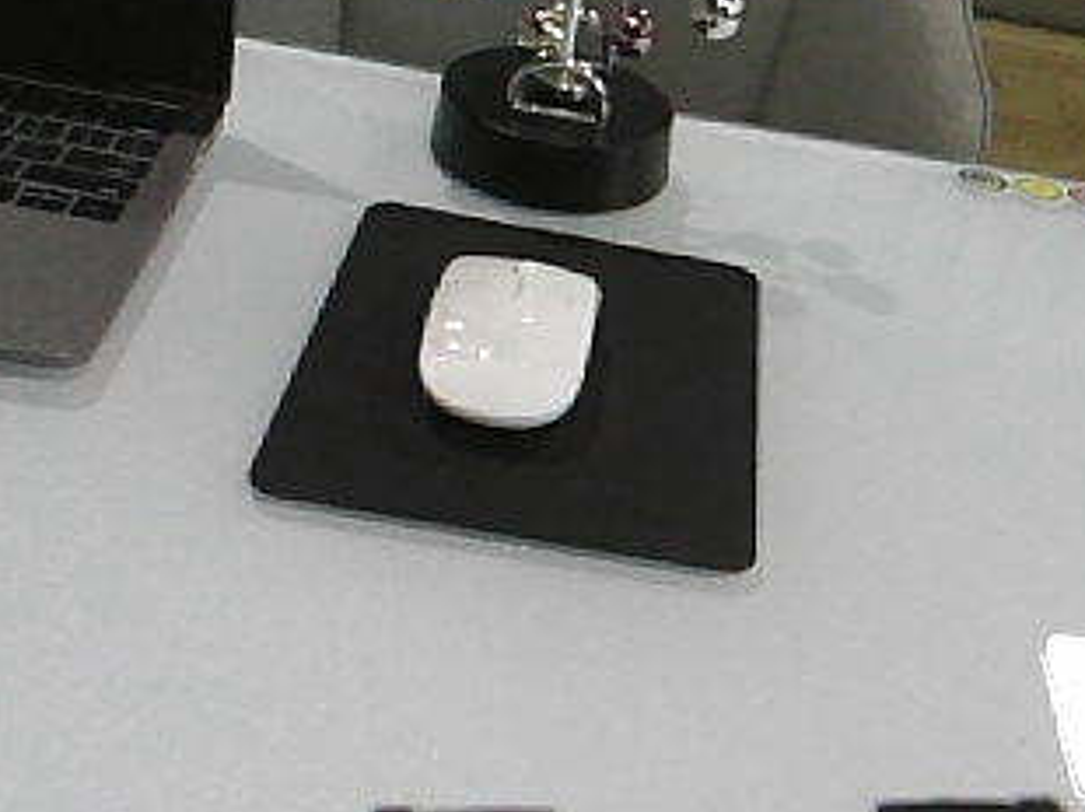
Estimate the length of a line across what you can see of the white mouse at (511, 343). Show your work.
Actual span: about 5.7 cm
Edge pixels: (425, 322), (585, 362)
Apparent span = sqrt((585 - 425)^2 + (362 - 322)^2) = 165 px
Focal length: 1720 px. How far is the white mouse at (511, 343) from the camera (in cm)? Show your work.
Depth = focal length * actual span / apparent span = 1720 * 5.7 / 165 = 59.4 cm
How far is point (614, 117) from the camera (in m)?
0.750
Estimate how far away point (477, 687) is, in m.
0.489
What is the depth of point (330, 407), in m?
0.584
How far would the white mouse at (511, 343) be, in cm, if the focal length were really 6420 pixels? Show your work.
Depth = focal length * actual span / apparent span = 6420 * 5.7 / 165 = 221.8 cm
